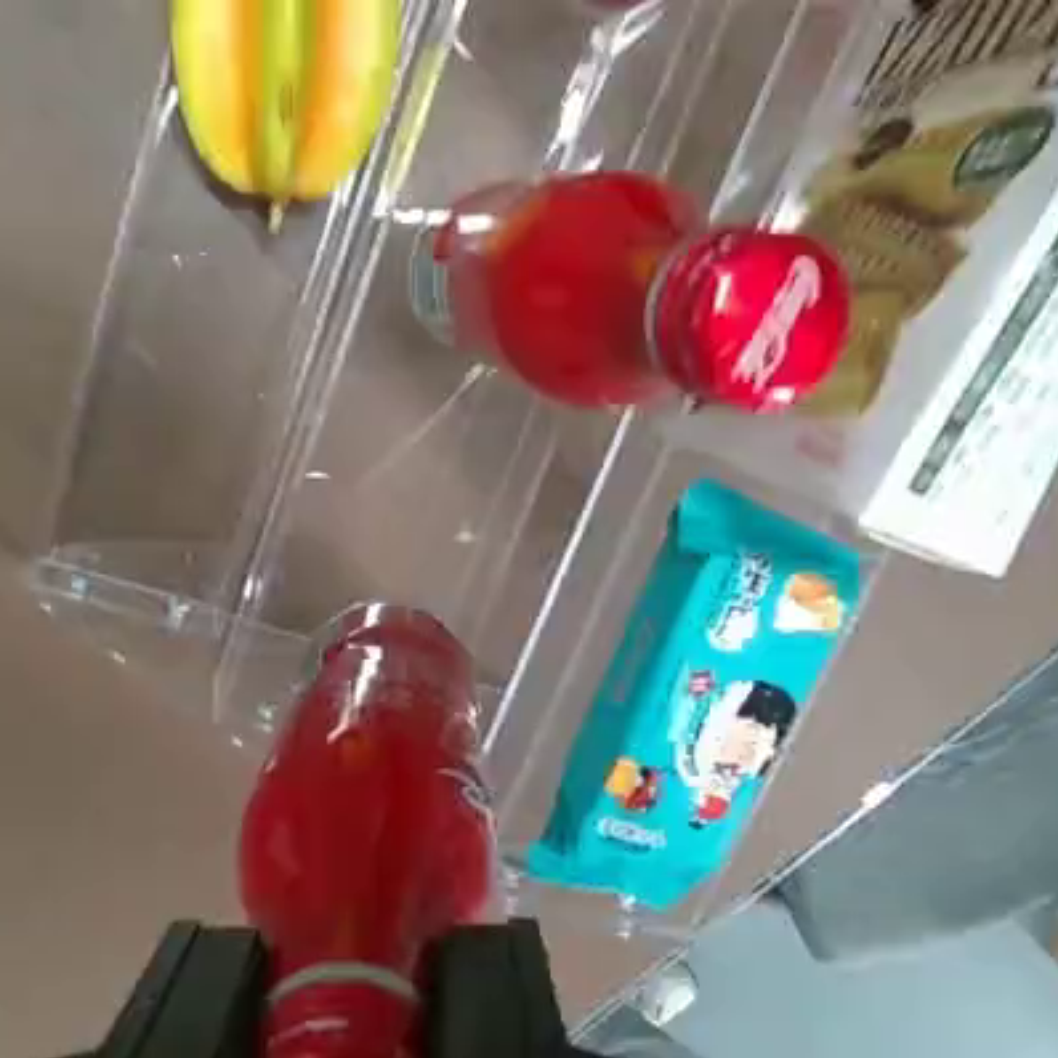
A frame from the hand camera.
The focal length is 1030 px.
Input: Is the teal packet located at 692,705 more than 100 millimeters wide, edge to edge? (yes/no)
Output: no
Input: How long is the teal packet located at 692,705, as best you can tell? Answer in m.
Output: 0.116 meters
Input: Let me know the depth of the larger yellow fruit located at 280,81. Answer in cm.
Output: 30.7 centimeters
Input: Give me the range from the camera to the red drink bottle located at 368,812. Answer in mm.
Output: 155 millimeters
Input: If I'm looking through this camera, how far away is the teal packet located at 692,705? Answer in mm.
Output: 271 millimeters
